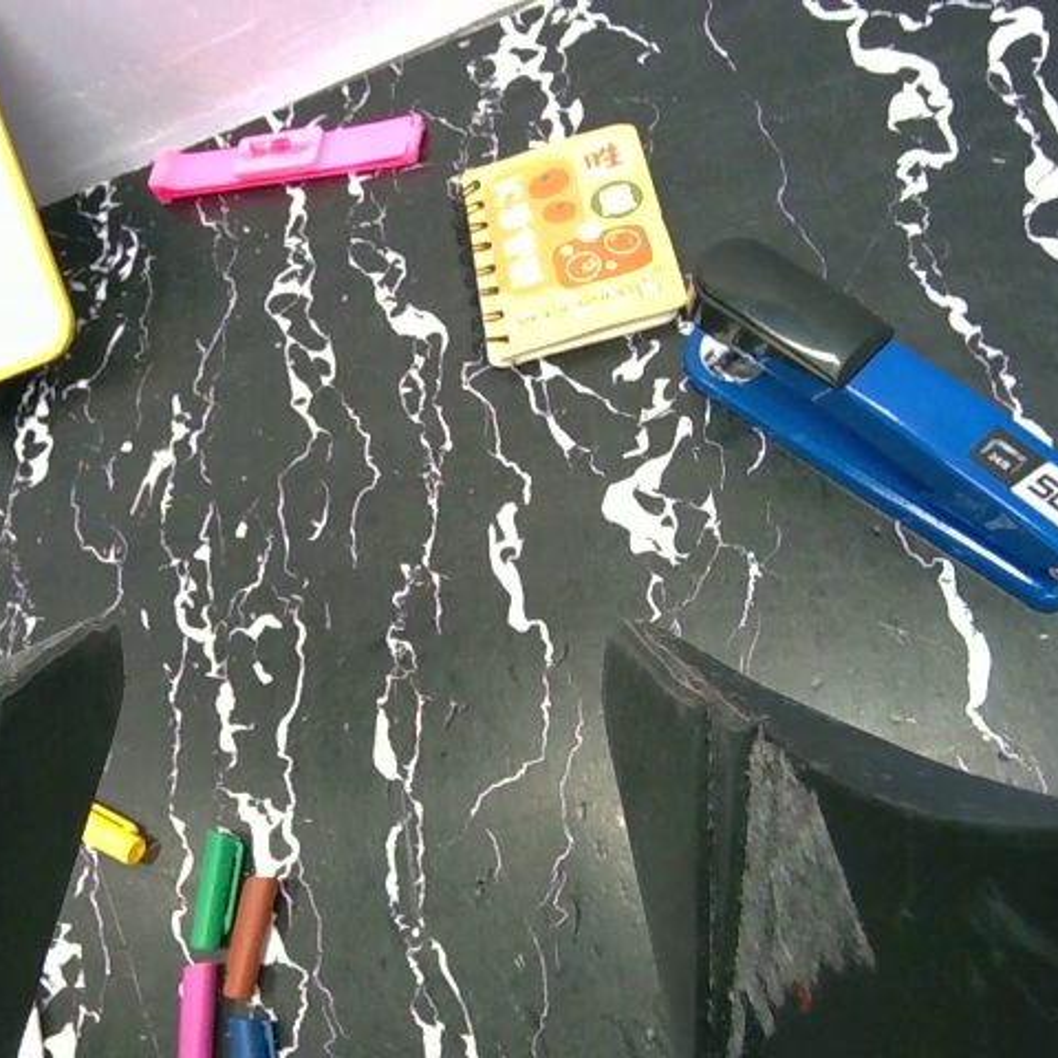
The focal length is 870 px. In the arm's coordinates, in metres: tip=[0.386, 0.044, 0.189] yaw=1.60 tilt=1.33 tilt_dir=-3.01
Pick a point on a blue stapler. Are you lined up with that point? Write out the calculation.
Blue stapler: at (794, 358)
Going straight down, the gripper lands at: (573, 781)
Offset right in the image ≈ 0.090 m
Offset up in the image ≈ 0.113 m
Image right, in the arm's axes = (cos(yaw), sin(yaw)) = (cos(1.60), sin(1.60)) = (-0.029, 1.000)
Image up, in the arm's axes = (-sin(yaw), cos(yaw)) = (-1.000, -0.029)
Move = offset right * image right + offset up * image up = 0.090 * (-0.029, 1.000) + 0.113 * (-1.000, -0.029) = (-0.116, 0.087) m
Target = tip + move = (0.386, 0.044) + (-0.116, 0.087) = (0.270, 0.131) m
Length of the move = sqrt((-0.116)^2 + 0.087^2) = 0.145 m
Lined up (within 0.02 m)? 0.145 >= 0.02, so no
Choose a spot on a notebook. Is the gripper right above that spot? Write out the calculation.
Notebook: at (569, 241)
Going straight down, the gripper lands at: (573, 781)
Offset right in the image ≈ 0.021 m
Offset up in the image ≈ 0.217 m
Image right, in the arm's axes = (cos(yaw), sin(yaw)) = (cos(1.60), sin(1.60)) = (-0.029, 1.000)
Image up, in the arm's axes = (-sin(yaw), cos(yaw)) = (-1.000, -0.029)
Move = offset right * image right + offset up * image up = 0.021 * (-0.029, 1.000) + 0.217 * (-1.000, -0.029) = (-0.218, 0.015) m
Target = tip + move = (0.386, 0.044) + (-0.218, 0.015) = (0.168, 0.059) m
Length of the move = sqrt((-0.218)^2 + 0.015^2) = 0.219 m
Lined up (within 0.02 m)? 0.219 >= 0.02, so no
